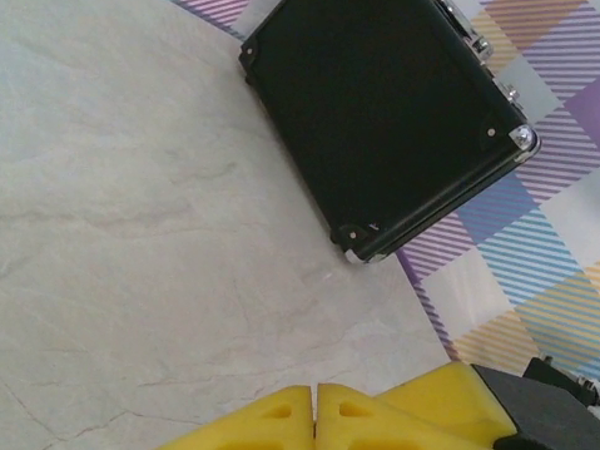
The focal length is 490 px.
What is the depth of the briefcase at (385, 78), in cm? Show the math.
Actual span ≈ 21.8 cm
Endpoints: (286, 147), (468, 22)
Apparent span = √((468 − 286)² + (147 − 22)²) = 221 px
Distance from the camera = focal length × actual span ÷ apparent span = 490 × 21.8 ÷ 221 = 48.3 cm
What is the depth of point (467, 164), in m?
0.422
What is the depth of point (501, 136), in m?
0.405
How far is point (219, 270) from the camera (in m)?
0.364
